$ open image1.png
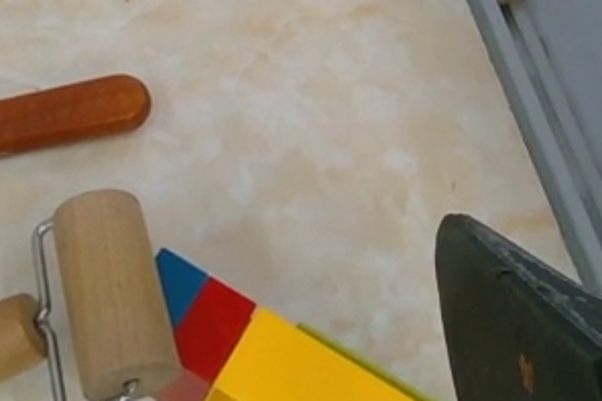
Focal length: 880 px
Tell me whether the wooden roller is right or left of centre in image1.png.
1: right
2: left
2
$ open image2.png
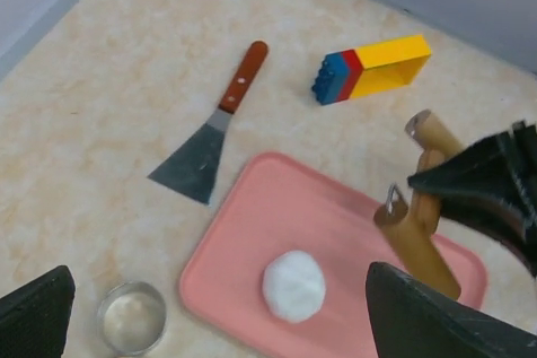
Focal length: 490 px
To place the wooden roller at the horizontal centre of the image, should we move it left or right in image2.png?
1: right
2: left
2
